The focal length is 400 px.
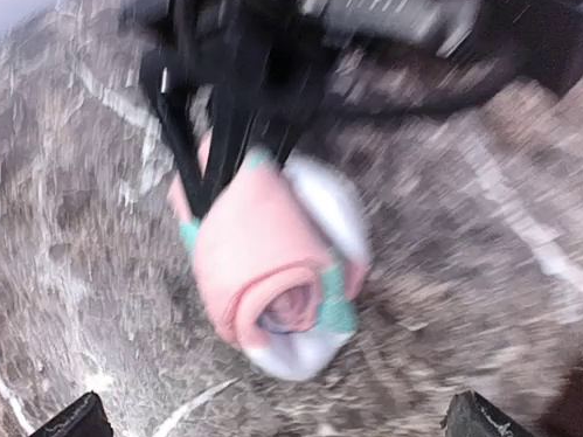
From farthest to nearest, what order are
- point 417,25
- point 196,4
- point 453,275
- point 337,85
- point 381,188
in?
point 337,85 → point 381,188 → point 453,275 → point 196,4 → point 417,25

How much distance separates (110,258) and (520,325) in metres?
0.201

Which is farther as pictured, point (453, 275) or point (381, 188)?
point (381, 188)

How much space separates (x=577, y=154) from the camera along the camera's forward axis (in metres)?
0.206

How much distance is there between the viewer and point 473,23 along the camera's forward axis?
118mm

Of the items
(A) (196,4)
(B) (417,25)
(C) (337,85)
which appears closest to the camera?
(B) (417,25)

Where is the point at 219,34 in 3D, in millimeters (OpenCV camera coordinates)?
(-28, -71, 143)

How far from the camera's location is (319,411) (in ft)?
0.467

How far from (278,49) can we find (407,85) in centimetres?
13.1

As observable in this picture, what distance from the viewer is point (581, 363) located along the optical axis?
134mm

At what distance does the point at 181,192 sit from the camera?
187 millimetres

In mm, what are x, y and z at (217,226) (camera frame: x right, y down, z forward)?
(-27, 3, 146)

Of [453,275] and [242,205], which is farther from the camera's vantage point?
[453,275]

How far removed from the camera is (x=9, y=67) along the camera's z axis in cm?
37.2

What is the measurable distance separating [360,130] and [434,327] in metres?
0.124

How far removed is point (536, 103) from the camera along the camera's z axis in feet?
0.775

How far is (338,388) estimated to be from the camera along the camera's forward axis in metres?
0.147

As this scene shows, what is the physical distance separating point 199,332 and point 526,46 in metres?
0.259

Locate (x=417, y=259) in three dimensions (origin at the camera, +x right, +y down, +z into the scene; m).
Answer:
(0.058, 0.019, 0.177)

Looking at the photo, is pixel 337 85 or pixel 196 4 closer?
pixel 196 4

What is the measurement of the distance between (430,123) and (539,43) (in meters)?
0.095

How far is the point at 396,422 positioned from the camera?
136 mm

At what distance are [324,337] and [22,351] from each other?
0.152m
